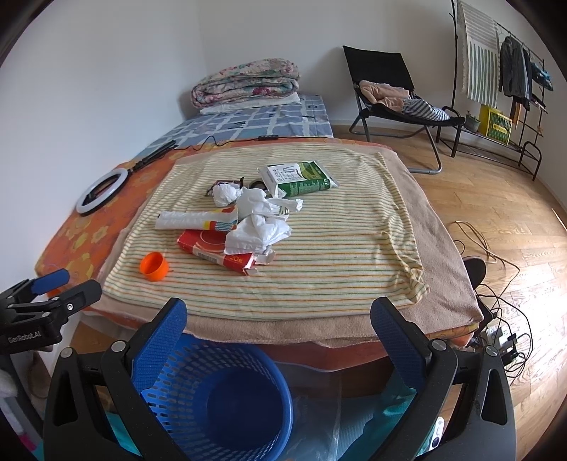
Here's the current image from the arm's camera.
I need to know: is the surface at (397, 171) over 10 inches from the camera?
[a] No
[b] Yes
[b] Yes
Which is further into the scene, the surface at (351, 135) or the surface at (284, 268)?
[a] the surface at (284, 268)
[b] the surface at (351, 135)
[b] the surface at (351, 135)
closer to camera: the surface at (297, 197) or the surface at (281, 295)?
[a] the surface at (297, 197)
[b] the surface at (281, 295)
[b] the surface at (281, 295)
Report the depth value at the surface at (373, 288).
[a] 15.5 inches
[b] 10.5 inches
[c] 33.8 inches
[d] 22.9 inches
[b] 10.5 inches
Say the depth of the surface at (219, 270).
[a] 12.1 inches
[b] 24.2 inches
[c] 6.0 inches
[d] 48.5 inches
[a] 12.1 inches
